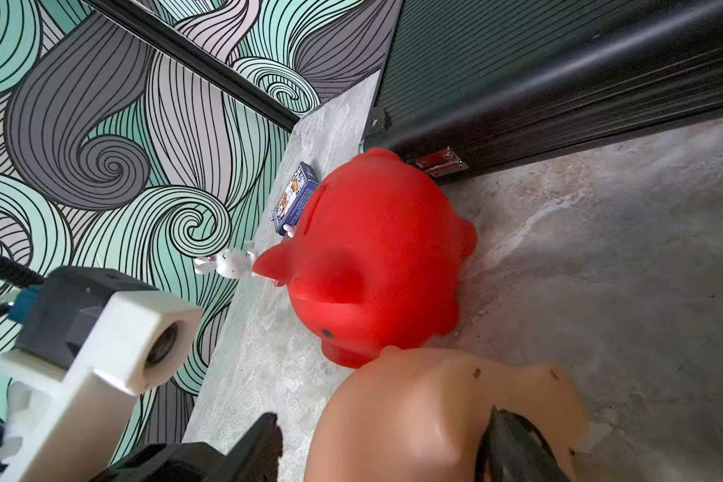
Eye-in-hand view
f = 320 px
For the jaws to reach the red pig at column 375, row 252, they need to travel 0 centimetres to the left, 1 centimetre up and 8 centimetres forward.
